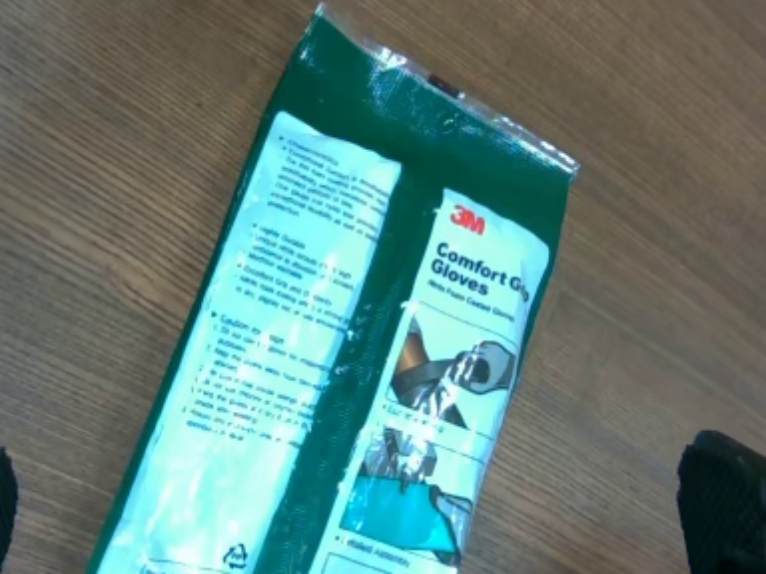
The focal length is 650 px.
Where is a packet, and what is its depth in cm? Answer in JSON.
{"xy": [302, 481], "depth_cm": 22.1}
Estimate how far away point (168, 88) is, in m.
0.232
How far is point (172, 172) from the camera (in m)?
0.230
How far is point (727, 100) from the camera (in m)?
0.343
